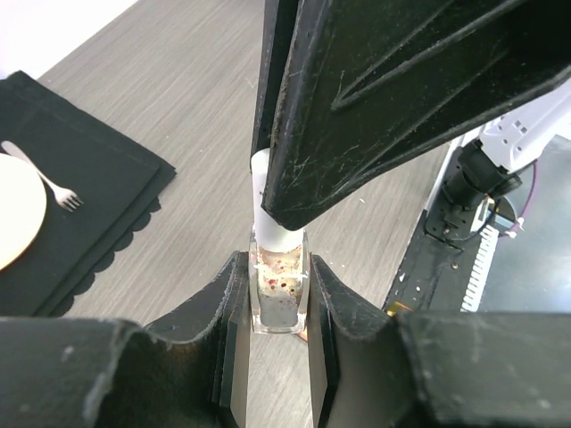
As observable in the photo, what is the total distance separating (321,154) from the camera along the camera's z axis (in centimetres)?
8.7

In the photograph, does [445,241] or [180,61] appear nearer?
[445,241]

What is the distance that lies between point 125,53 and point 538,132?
0.69m

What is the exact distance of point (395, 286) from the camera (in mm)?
523

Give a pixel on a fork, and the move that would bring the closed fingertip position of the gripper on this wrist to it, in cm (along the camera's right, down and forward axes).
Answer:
[55,190], offset (-34.1, -5.6, 36.9)

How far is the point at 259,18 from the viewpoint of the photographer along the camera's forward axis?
74.4 centimetres

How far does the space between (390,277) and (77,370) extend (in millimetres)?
534

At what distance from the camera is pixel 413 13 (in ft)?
0.23

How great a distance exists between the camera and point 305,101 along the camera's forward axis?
76 mm

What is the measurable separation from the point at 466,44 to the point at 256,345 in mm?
451

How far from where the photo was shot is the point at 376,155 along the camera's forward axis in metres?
0.09

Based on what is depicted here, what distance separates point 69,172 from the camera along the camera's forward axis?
1.756ft

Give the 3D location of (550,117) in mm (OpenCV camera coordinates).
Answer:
(290, -108, 379)

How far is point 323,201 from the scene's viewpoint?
0.318 ft

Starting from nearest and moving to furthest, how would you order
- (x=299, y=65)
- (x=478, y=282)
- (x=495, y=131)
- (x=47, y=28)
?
(x=299, y=65), (x=495, y=131), (x=478, y=282), (x=47, y=28)

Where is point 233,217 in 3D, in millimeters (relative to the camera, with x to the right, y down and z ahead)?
(-82, 2, 542)

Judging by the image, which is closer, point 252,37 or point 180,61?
point 180,61

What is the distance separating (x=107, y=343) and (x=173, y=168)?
0.56 metres
